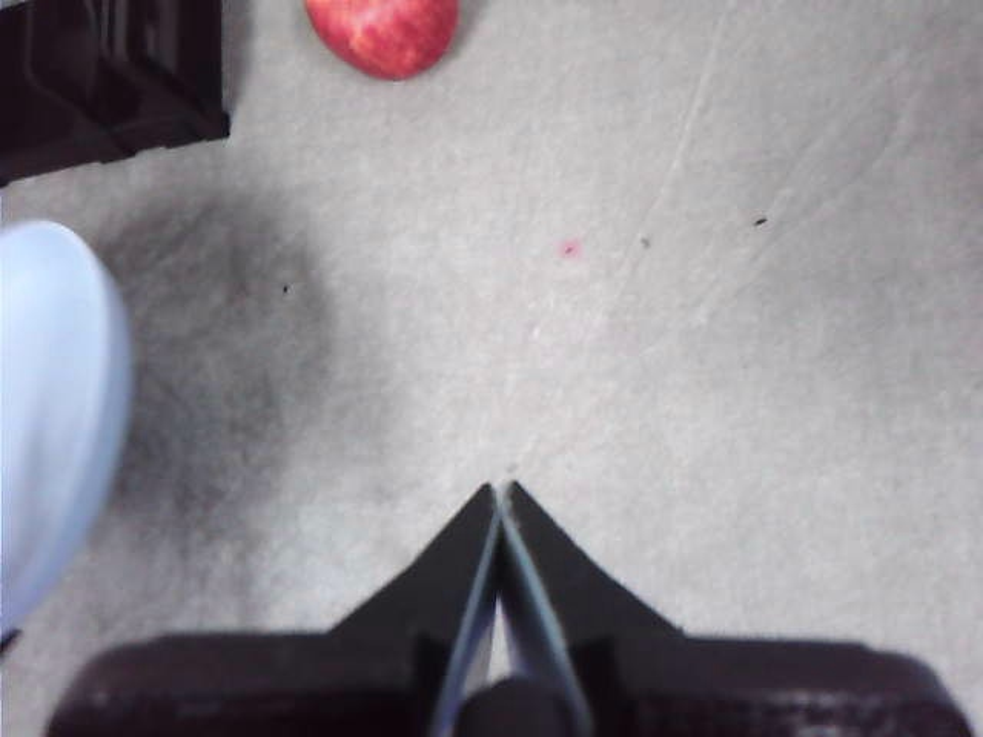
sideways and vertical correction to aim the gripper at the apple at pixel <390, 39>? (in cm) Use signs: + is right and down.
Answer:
[-5.5, -9.9]
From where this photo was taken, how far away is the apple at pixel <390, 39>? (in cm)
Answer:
34.2
